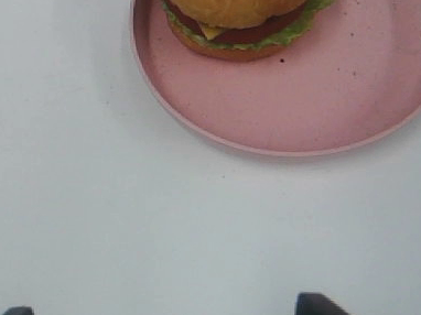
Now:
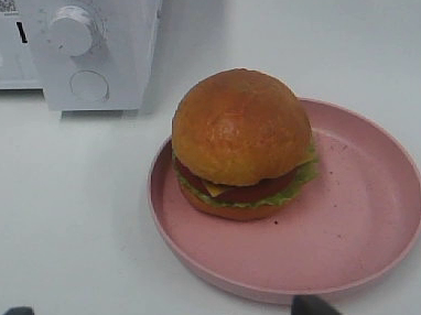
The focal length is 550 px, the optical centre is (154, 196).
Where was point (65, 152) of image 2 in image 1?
out of view
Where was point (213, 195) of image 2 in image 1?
[208, 37]
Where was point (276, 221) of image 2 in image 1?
[282, 59]
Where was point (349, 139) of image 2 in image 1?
out of view
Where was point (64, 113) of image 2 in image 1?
out of view
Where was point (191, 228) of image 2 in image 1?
[183, 74]
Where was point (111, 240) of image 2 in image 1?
[93, 93]
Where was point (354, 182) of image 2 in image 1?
[376, 1]
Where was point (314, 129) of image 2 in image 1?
out of view
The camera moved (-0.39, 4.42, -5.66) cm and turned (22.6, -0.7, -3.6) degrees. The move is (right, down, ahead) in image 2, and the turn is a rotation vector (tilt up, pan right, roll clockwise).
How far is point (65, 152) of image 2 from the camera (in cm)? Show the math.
Match in image 1: out of view, so can't triangulate
Estimated depth ≈ 51.4 cm
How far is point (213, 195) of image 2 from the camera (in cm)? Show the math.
Match in image 1: (208, 37)
Lens distortion: small
With the camera's turn undone = (208, 37) rotated by (-22.6, 0.7, 3.6) degrees = (216, 262)
Disparity in y = 262 − 195 = 67 px
Pixels from centre = 262 − 196 = 66 px
Depth = (focal length × move down − pixels from centre × move ahead) ÷ disparity = (550 × 4.42 − 66 × (-5.66)) ÷ 67 = (2431 − (-373.56)) ÷ 67 = 2804.56 ÷ 67 = 41.9 cm
